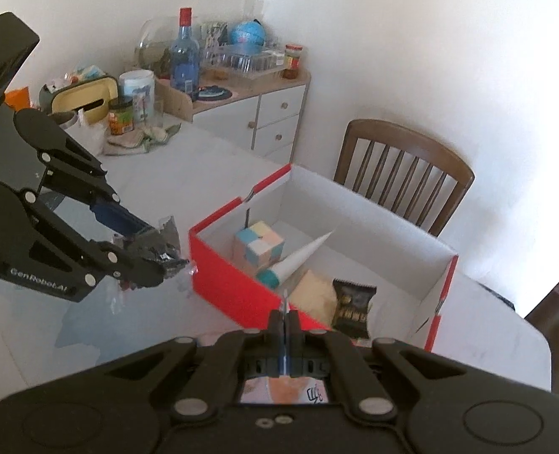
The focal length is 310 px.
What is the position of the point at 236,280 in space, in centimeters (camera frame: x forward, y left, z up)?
(30.4, 4.2, -5.3)

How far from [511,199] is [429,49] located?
1.905 ft

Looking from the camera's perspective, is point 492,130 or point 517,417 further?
point 492,130

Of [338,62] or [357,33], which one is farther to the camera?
[338,62]

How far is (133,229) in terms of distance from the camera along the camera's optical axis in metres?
0.21

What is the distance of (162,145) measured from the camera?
64.7 cm

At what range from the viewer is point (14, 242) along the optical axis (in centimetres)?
10.0

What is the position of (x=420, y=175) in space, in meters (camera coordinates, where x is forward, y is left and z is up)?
(0.969, -0.471, 0.177)

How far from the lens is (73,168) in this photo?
0.17 metres

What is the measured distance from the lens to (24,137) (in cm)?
13.5

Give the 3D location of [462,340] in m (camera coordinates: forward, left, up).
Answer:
(0.387, -0.274, -0.166)

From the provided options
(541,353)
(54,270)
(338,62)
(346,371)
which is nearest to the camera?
(346,371)

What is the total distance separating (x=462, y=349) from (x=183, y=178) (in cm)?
55.5

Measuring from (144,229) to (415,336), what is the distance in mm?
315

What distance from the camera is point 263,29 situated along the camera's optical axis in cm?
106.4

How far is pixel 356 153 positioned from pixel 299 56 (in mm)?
430

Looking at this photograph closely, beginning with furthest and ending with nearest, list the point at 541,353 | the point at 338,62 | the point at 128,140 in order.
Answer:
the point at 338,62 → the point at 128,140 → the point at 541,353

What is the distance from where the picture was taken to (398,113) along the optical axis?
3.289 feet

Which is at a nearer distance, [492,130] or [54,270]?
[54,270]

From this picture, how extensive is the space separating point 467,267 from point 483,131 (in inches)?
21.97

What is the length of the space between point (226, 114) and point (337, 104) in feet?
1.59

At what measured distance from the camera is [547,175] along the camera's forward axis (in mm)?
748

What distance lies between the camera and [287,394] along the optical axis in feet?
0.99
